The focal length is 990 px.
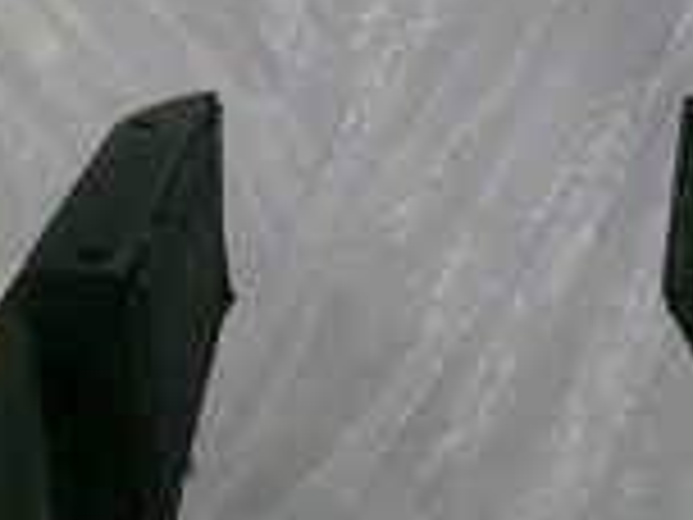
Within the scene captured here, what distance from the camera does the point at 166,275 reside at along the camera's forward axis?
0.267 feet

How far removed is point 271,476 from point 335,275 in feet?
0.118

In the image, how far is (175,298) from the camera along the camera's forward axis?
0.085m

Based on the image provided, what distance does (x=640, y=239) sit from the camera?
0.585 feet

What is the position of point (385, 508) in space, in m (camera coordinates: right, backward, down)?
(0.006, -0.161, 0.039)

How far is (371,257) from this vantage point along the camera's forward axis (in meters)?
0.177

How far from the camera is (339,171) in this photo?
0.181 meters

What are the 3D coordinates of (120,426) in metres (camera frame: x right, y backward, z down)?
(-0.017, -0.077, 0.013)

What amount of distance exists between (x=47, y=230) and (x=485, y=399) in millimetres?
106

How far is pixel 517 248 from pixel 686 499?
0.050 meters

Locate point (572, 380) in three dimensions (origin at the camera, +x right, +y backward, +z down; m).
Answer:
(0.039, -0.173, 0.020)

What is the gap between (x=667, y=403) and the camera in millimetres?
174

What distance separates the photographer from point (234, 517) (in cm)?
15.7

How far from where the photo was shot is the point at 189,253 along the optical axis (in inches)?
3.54

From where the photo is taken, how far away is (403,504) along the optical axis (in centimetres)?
16.2
